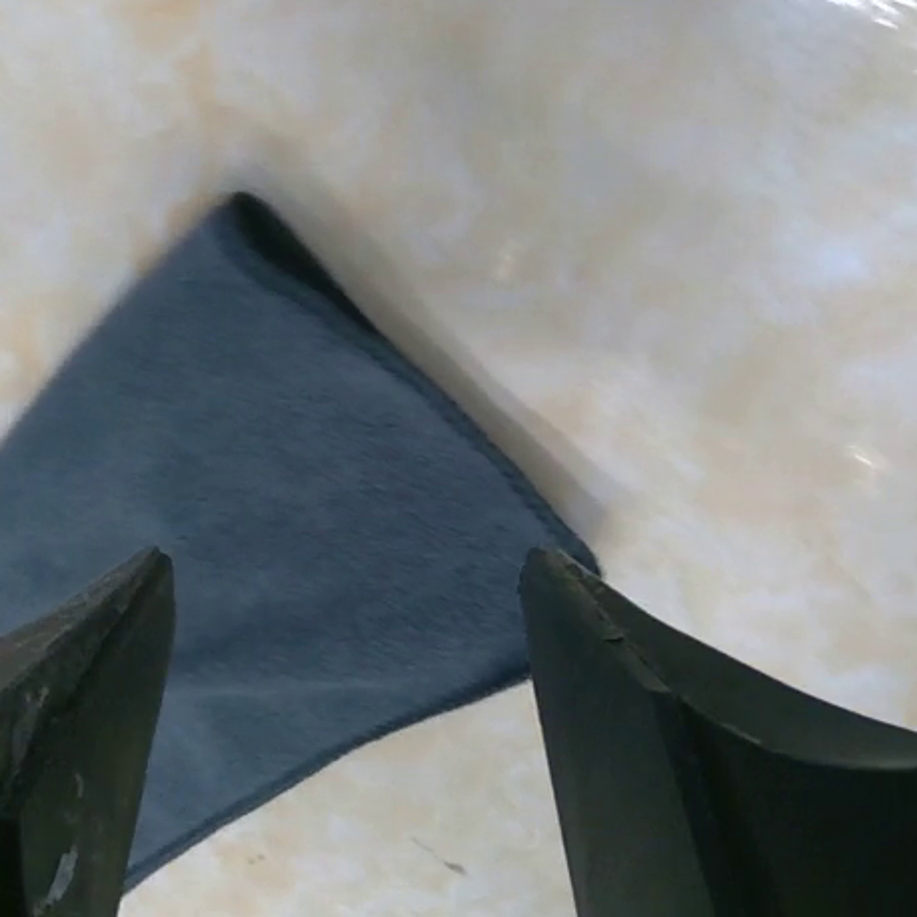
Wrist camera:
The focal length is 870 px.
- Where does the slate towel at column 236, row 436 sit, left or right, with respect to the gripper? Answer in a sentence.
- Aligning the TCP with the slate towel requires a shift to the left.
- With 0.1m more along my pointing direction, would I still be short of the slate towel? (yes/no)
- no
